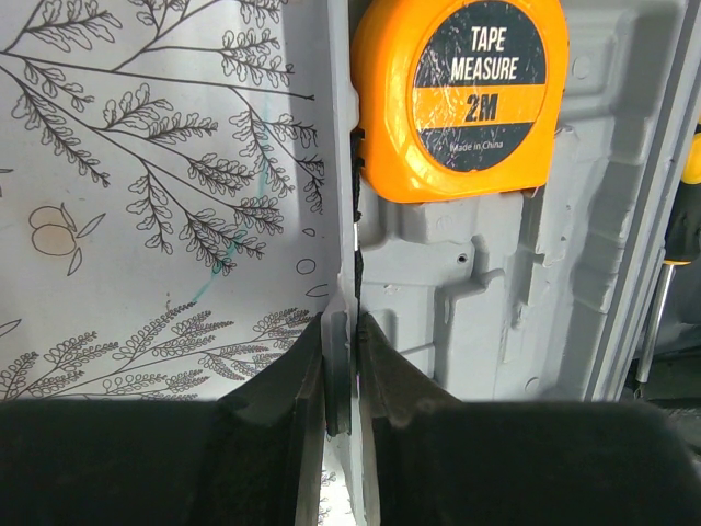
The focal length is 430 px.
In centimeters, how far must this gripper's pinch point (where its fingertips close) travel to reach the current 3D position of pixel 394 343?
2.0

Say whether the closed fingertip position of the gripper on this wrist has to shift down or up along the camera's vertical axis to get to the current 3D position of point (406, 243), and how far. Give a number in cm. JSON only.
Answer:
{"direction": "up", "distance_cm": 2.7}

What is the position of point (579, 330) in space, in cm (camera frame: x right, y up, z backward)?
(10.0, -2.7, -18.7)

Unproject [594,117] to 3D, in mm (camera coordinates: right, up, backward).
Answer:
(84, 52, -146)

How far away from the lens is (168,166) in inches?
4.40

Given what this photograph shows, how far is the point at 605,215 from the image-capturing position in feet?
0.535

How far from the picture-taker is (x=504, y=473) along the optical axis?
0.031 m

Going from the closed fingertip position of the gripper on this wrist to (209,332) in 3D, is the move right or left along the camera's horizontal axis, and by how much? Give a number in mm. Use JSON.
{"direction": "left", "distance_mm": 42}

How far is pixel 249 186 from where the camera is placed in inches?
4.79

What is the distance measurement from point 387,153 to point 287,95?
34 millimetres

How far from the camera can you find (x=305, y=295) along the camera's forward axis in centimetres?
14.3

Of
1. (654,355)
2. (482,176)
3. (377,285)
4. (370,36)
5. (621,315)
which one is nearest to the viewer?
(370,36)

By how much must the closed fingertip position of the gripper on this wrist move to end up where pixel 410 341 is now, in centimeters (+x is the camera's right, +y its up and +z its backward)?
(2.4, -0.8, -0.5)

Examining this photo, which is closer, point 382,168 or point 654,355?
point 382,168

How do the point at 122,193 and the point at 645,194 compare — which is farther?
the point at 645,194

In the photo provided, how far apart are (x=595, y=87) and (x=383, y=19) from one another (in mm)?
91

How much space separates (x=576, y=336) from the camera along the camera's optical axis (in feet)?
0.621

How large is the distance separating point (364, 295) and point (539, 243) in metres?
0.064

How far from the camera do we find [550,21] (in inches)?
4.13

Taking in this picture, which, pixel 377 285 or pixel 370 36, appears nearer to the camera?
pixel 370 36

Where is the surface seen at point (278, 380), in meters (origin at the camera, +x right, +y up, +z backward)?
(-0.015, -0.023, -0.087)

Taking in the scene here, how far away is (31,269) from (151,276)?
0.029 meters

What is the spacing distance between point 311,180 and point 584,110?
0.098m

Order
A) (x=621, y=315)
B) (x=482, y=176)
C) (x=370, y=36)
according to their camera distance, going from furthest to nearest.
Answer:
(x=621, y=315) > (x=482, y=176) > (x=370, y=36)

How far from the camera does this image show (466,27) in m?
0.098

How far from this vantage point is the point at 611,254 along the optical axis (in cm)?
16.6
